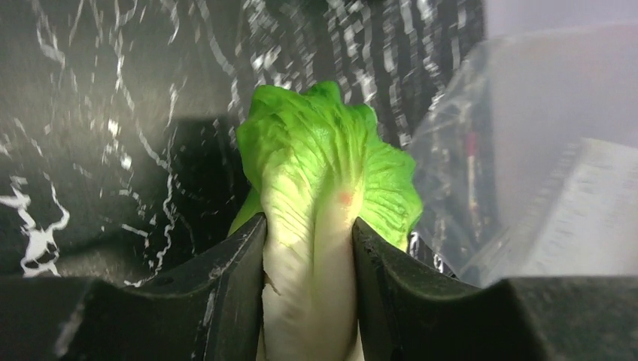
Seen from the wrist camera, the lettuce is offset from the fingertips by 9 mm to the right.
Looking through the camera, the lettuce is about 149 mm away.
